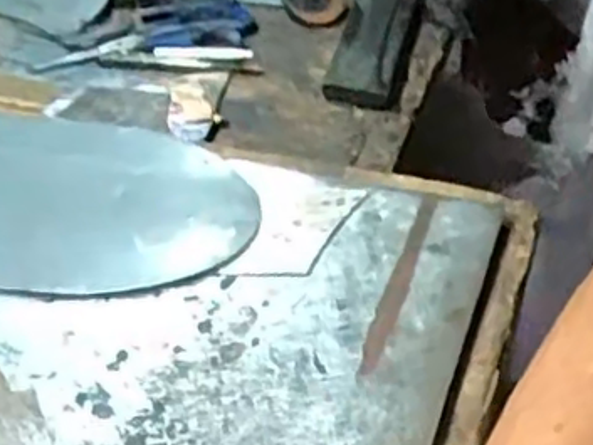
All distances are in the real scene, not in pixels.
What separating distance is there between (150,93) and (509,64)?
56.5 centimetres

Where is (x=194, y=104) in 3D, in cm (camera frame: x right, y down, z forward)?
(-7.5, -8.8, 73.8)

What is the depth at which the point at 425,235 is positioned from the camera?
22.87 inches

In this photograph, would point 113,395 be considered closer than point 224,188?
Yes

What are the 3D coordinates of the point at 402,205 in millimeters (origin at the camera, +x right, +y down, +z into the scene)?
(67, -10, 599)

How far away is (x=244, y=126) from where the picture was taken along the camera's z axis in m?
0.718

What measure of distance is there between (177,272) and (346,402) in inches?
5.59

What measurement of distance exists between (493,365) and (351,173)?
0.175 metres

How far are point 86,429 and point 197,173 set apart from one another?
0.195 metres

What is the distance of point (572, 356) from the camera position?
35.2cm

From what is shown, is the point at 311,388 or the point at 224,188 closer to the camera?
the point at 311,388

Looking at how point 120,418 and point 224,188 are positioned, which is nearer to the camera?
point 120,418

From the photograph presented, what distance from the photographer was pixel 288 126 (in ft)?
2.360

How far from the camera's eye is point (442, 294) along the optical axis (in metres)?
0.550

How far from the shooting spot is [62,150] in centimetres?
67.0

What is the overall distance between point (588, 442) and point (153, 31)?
1.886 ft

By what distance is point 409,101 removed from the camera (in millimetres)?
750

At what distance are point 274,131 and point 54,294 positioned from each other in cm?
21.3

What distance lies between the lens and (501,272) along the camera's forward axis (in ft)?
1.841

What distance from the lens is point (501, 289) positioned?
0.555 meters

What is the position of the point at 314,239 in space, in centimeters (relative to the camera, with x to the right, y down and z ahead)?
(1.2, 1.1, 59.6)
